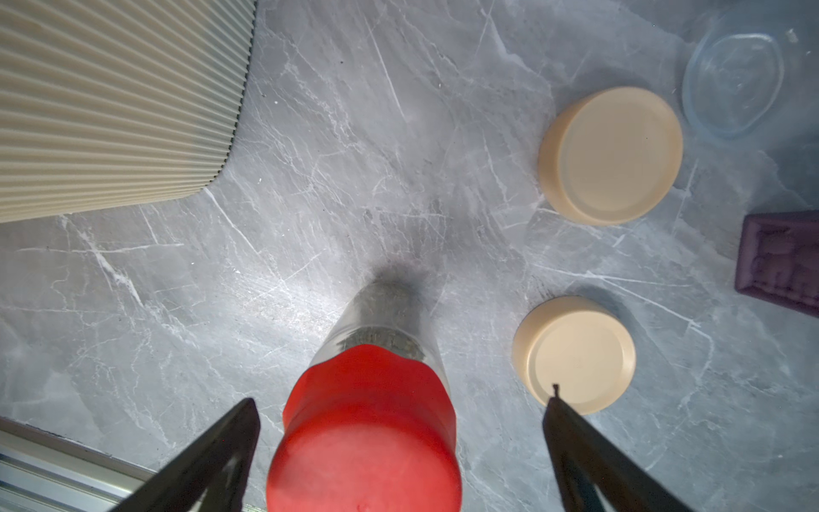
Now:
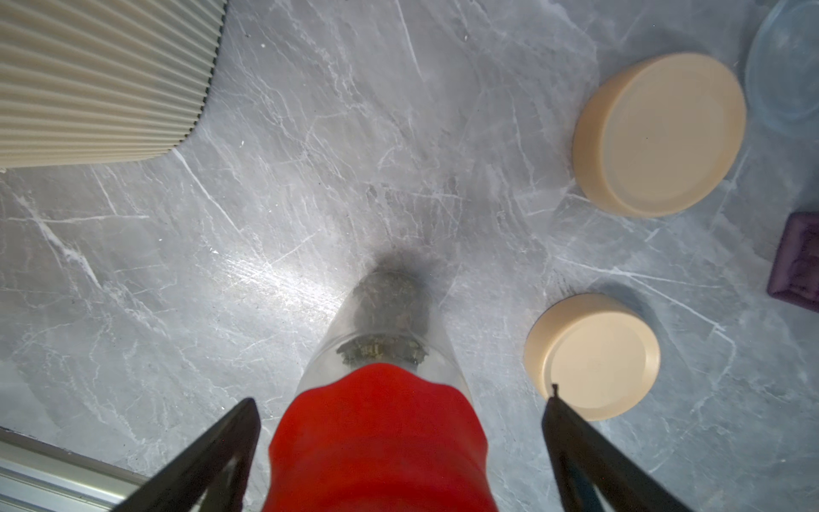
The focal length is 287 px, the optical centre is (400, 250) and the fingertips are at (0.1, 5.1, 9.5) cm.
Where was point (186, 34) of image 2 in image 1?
[214, 99]
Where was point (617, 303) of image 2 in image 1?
[593, 304]
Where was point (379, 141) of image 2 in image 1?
[372, 172]
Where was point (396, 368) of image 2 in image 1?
[383, 351]
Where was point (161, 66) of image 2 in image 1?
[196, 123]
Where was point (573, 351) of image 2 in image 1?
[553, 349]
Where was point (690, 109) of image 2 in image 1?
[633, 131]
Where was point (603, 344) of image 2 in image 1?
[581, 342]
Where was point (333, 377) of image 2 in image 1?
[326, 359]
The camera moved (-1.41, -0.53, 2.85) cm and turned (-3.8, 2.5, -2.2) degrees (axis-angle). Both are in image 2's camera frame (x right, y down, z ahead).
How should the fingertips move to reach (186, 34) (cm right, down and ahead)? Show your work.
Match in image 1: (214, 99)
Lens distortion: small
With the camera's turn undone = (214, 99) rotated by (3.8, -2.5, 2.2) degrees = (194, 61)
Disparity in y = 61 - 34 = 27 px
Pixels from centre = 61 - 250 = -189 px
Depth = (focal length * move down - pixels from centre * move ahead) / disparity = (287 * (-0.53) - (-189) * 2.85) / 27 = (-152.11 - (-538.65)) / 27 = 386.54 / 27 = 14.3 cm
Right of the camera ≈ -10.7 cm
Down from the camera ≈ -10.0 cm
From the fingertips = (right, down, depth) - fingertips = (-10.7, -10.0, 14.3) - (0.1, 5.1, 9.5) = (-10.8, -15.1, 4.8) cm
Is that point where the fingertips would close? no
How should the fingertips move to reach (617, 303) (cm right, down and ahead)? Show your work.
Match in image 1: (593, 304)
Lens distortion: small
With the camera's turn undone = (593, 304) rotated by (3.8, -2.5, 2.2) degrees = (572, 290)
Disparity in x = 572 - 617 = -45 px
Pixels from centre = 572 - 400 = 172 px
Depth = (focal length * move right - pixels from centre * move ahead) / disparity = (287 * (-1.41) - 172 * 2.85) / (-45) = (-404.67 - 490.2) / (-45) = -894.87 / (-45) = 19.9 cm
Right of the camera ≈ 15.1 cm
Down from the camera ≈ 3.5 cm
From the fingertips = (right, down, depth) - fingertips = (15.1, 3.5, 19.9) - (0.1, 5.1, 9.5) = (15.0, -1.6, 10.4) cm
Is that point where the fingertips would close? no
